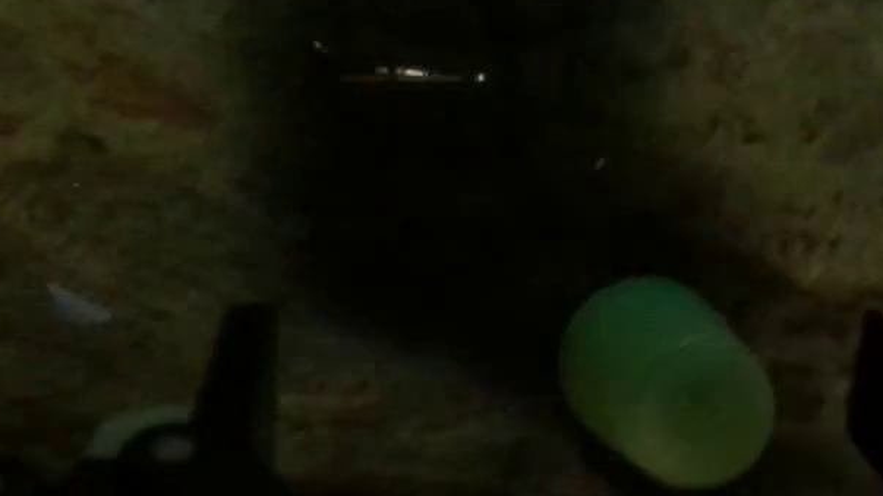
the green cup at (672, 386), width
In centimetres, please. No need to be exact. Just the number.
7
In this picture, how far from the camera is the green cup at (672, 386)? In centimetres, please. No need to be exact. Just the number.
40
